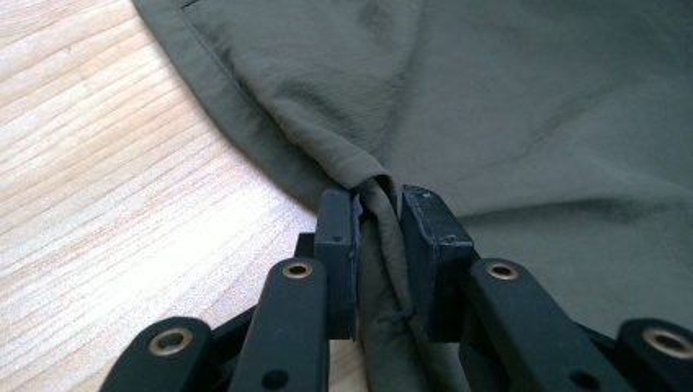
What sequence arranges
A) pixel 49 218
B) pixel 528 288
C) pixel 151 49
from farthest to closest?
pixel 151 49 → pixel 49 218 → pixel 528 288

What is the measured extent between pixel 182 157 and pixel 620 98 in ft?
0.516

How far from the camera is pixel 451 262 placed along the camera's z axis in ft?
0.236

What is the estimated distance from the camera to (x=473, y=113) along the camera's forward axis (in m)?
0.118

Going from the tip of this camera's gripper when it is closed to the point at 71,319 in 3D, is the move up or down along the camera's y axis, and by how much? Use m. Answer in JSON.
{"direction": "down", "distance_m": 0.028}

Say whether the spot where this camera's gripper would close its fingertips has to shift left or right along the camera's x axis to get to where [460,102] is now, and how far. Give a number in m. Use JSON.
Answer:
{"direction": "right", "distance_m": 0.029}

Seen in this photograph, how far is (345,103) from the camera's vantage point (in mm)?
106

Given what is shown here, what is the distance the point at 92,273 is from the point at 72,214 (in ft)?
0.067

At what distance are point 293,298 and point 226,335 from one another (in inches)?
0.53

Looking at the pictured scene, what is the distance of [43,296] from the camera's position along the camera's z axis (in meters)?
0.101

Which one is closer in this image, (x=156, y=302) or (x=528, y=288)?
(x=528, y=288)

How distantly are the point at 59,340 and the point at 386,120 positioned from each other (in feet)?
0.368

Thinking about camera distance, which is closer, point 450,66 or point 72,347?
point 72,347

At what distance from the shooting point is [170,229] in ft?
0.364

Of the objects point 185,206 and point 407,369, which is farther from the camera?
point 185,206

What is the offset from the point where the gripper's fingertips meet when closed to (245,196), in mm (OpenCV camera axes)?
(-43, -7, 3)

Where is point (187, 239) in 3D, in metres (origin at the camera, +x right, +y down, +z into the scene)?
(-0.050, 0.013, 0.110)

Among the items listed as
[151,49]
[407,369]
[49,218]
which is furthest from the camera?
[151,49]

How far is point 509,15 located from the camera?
0.141 m

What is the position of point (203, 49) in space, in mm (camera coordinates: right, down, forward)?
(-49, -50, 120)

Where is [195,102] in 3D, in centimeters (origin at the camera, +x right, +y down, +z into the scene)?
(-5.1, -3.2, 11.9)

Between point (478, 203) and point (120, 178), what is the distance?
11.3cm

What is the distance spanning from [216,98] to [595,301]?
0.125 metres

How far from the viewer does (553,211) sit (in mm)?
103

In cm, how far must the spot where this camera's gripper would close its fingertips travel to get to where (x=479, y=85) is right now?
6.1

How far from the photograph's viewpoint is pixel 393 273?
8.9cm

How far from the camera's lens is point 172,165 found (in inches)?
4.66
